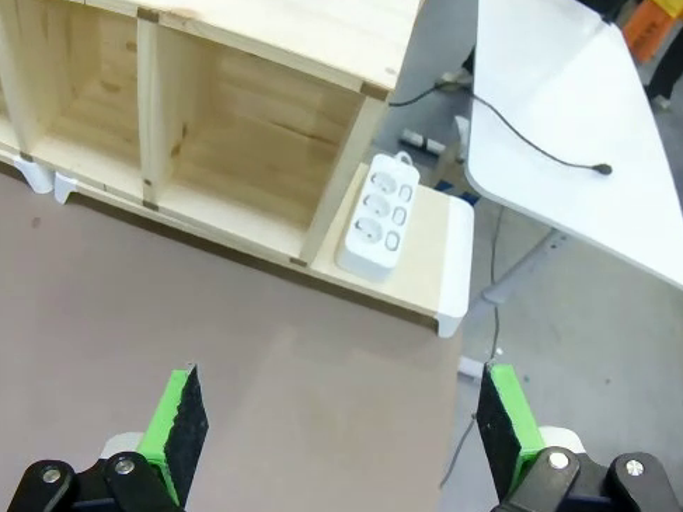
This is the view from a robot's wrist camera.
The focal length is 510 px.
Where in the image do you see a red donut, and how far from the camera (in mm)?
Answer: No red donut visible.
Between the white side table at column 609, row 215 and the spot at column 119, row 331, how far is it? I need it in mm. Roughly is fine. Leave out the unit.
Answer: 928
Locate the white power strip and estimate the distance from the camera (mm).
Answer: column 383, row 219, 637 mm
